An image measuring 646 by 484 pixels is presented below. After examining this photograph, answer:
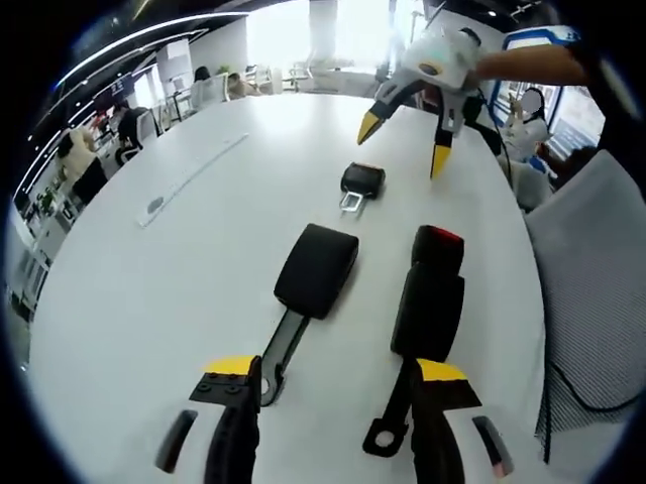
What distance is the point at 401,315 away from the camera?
15.3cm

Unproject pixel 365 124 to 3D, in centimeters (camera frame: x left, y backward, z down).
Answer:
(-4.4, -24.5, -17.9)

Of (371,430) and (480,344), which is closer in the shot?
(371,430)

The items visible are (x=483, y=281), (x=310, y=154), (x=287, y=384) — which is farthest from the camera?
(x=310, y=154)

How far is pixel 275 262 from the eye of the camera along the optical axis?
203 mm

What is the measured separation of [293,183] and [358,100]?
0.515 metres

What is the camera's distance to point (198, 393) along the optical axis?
61 millimetres

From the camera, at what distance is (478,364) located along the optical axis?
0.144 m

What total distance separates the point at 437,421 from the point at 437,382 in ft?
0.082

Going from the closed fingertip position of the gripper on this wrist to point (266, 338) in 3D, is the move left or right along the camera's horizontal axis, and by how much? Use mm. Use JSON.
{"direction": "left", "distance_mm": 58}

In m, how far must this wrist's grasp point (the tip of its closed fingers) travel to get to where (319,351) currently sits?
0.047

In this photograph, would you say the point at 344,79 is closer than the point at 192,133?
No

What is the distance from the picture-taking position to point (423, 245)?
19.0cm

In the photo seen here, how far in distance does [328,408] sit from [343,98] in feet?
2.550

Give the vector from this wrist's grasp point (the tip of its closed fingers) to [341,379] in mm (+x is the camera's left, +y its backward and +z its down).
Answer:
(-3, -29, 34)

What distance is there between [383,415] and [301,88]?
3.737m

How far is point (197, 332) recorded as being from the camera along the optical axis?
15.8 centimetres

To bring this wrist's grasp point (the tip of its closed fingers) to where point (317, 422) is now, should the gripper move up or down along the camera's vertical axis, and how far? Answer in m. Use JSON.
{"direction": "down", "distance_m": 0.064}

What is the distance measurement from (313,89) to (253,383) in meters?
3.540

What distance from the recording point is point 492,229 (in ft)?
0.780

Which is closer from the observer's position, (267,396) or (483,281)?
(267,396)

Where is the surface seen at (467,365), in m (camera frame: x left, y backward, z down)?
(-0.119, -0.145, 0.095)

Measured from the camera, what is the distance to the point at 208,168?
1.029ft

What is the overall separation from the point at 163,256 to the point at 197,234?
0.183 ft

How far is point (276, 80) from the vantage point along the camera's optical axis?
2386 mm

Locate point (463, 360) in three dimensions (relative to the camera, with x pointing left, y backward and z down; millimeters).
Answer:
(-116, -148, 91)

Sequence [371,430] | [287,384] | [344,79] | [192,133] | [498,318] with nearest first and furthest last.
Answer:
[371,430] < [287,384] < [498,318] < [192,133] < [344,79]
